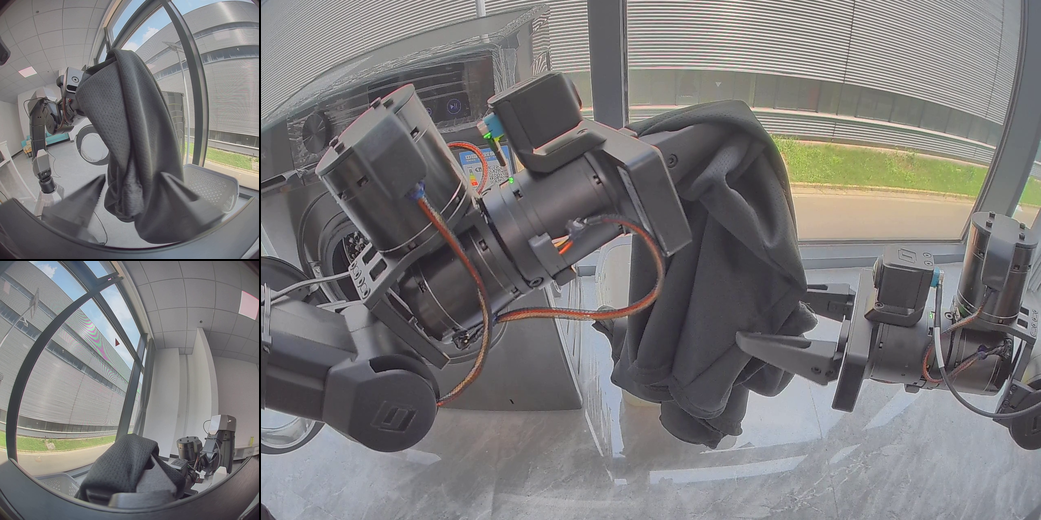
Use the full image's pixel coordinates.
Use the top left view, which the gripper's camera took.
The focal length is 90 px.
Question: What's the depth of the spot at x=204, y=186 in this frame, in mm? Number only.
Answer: 378

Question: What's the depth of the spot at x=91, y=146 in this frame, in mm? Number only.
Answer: 889

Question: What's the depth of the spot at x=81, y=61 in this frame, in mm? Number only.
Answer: 2590

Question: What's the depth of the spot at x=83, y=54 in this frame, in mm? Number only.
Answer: 2205

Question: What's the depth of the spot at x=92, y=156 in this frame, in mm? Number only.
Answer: 897

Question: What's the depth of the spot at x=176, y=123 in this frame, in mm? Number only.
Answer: 516

